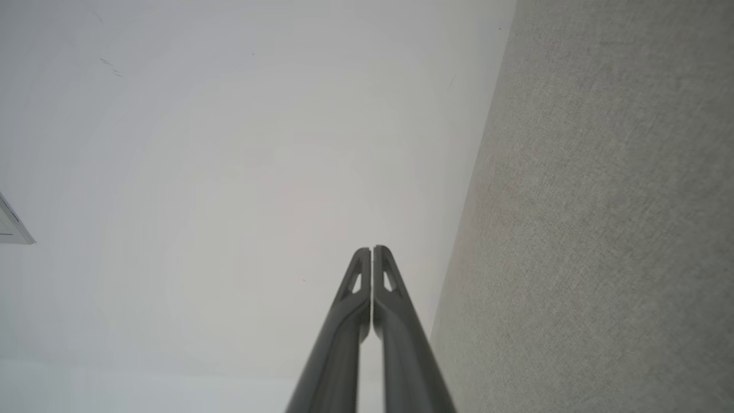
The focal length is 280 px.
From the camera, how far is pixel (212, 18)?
approx. 44.3 centimeters
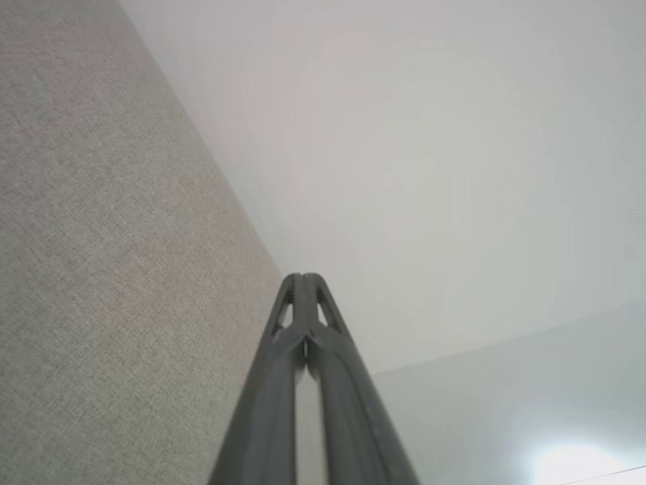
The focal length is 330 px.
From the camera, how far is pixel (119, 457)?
approx. 17.7 centimeters
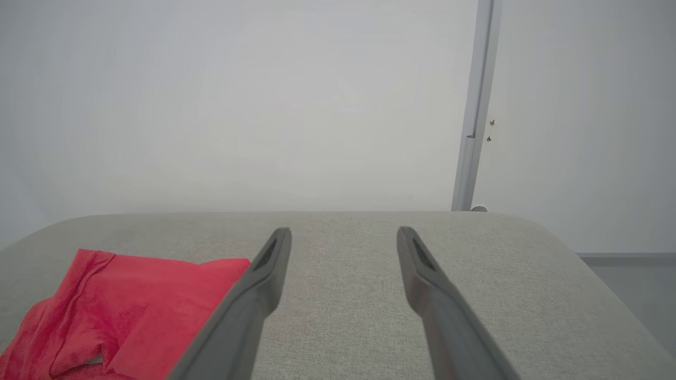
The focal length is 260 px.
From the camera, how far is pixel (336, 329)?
approx. 26.8 centimeters
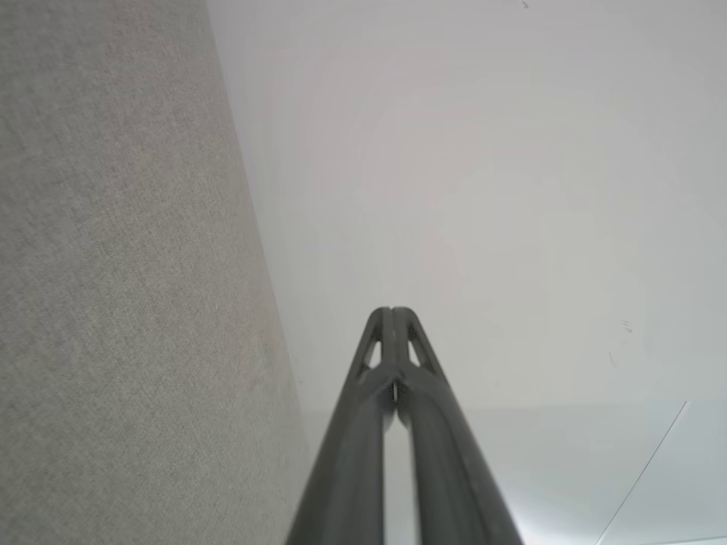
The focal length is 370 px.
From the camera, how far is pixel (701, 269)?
approx. 54.5 centimeters
